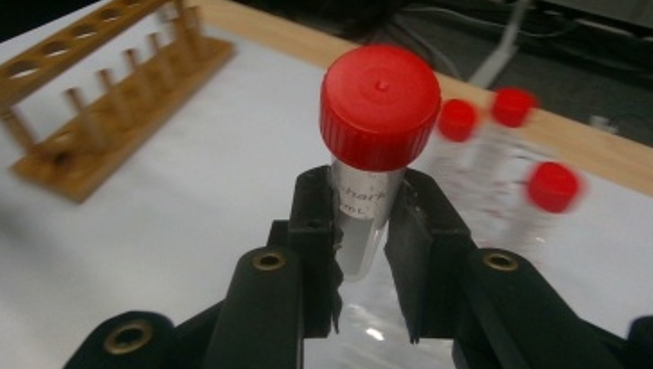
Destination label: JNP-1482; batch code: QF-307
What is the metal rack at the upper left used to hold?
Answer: The rack at the upper left looks wooden, not metal, and its round holes look meant for tubes.
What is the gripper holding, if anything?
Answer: It is holding a clear tube with a screw cap between its jaws.
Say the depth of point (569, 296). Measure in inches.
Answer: Roughly 10.3 inches from the viewpoint.
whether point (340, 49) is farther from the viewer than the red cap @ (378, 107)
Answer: yes
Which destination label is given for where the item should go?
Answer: JNP-1482
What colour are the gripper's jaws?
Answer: Black
